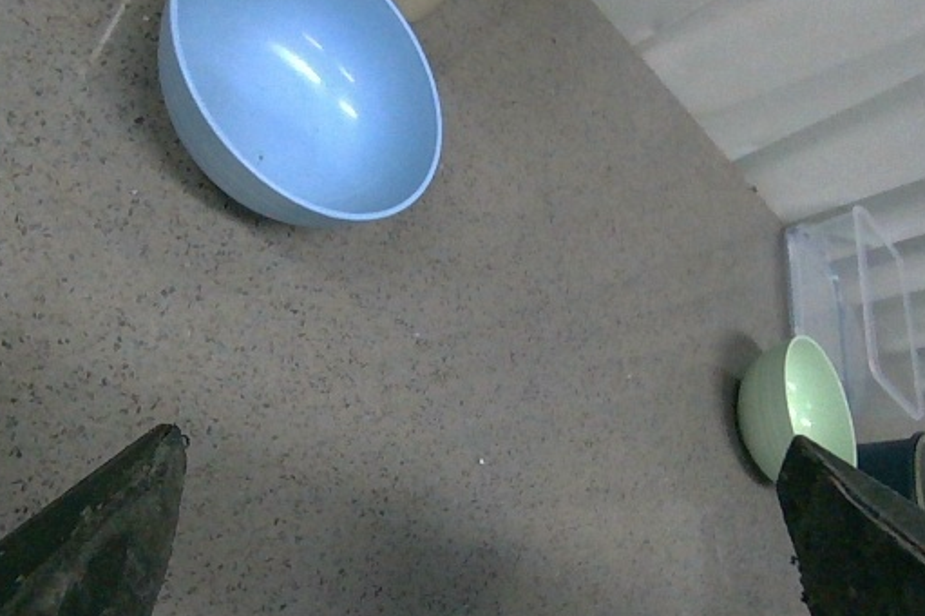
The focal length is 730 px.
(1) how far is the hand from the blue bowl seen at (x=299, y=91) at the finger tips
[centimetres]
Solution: 29.7
